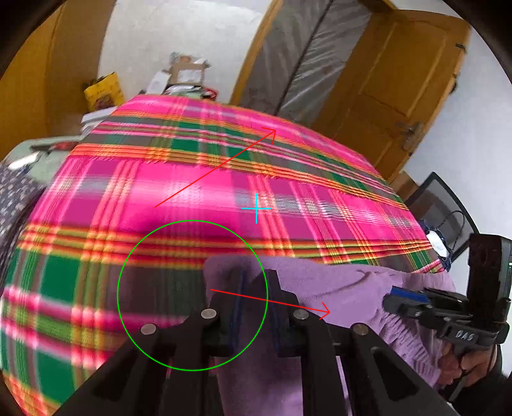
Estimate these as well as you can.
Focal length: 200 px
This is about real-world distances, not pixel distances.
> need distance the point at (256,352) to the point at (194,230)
4.2 in
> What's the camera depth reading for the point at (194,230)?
Around 6.3 in.
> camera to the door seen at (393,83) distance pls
Somewhere near 28.4 in.
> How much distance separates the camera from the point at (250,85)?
I'd estimate 49.5 in.
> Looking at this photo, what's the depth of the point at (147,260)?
5.0 in, roughly.
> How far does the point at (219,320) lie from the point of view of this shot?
Somewhere near 3.0 in.
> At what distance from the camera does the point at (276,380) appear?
The point at (276,380) sits about 3.6 in away.
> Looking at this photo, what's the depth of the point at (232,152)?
The camera is 10.6 in from the point at (232,152).
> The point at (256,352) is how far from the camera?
The point at (256,352) sits about 3.9 in away.
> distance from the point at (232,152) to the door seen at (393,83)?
Around 48.9 in, point to point.
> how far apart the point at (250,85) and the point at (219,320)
Straight line: 64.4 in.
